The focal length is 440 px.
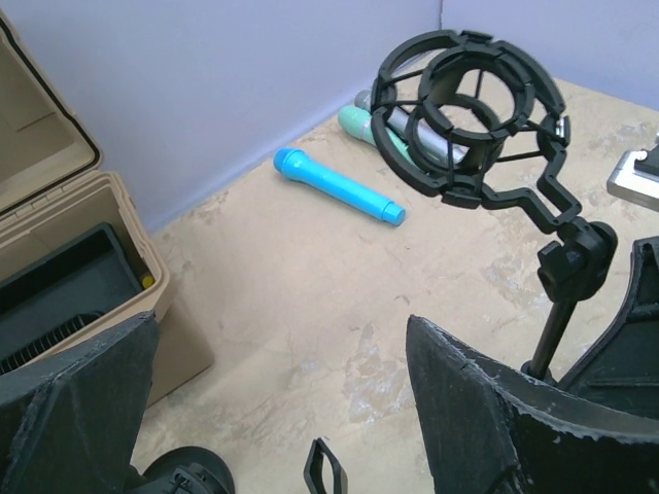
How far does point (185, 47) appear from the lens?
0.598 meters

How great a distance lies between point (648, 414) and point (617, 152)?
1.641 ft

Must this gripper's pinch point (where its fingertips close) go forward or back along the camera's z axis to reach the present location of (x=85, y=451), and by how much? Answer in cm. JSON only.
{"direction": "back", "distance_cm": 5.3}

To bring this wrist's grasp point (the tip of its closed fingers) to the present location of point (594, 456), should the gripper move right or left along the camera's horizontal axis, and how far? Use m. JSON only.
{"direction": "right", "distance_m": 0.048}

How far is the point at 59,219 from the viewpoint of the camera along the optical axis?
513 mm

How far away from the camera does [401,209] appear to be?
60.1cm

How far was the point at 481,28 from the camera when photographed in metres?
0.833

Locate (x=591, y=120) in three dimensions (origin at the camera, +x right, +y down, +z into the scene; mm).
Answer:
(386, -186, 671)

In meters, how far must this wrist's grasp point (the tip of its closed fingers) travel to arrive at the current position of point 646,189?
0.244

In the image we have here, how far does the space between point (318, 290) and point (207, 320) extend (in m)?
0.151

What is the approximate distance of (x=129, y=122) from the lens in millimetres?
604

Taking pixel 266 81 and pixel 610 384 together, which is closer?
pixel 610 384

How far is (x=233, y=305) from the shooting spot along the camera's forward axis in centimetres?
58.1

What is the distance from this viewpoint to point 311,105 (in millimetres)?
800

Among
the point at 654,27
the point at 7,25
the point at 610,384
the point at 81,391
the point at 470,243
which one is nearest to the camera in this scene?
the point at 81,391

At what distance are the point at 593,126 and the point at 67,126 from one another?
2.324 ft

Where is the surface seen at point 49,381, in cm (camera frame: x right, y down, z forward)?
(-5.5, 2.6, 8.3)

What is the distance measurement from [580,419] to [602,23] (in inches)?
30.77

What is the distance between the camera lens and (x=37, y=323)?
529mm

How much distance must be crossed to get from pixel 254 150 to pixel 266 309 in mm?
324

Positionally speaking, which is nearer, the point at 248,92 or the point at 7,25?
the point at 7,25

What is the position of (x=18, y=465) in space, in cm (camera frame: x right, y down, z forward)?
(-5.3, 3.7, 7.1)

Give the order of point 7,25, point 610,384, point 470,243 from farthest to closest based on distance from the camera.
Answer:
1. point 470,243
2. point 7,25
3. point 610,384

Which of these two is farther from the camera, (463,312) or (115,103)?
(115,103)

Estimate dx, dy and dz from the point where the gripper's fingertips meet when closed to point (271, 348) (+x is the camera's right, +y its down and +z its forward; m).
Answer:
(-0.055, 0.097, 0.383)

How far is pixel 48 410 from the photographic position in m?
0.080

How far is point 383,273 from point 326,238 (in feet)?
0.333
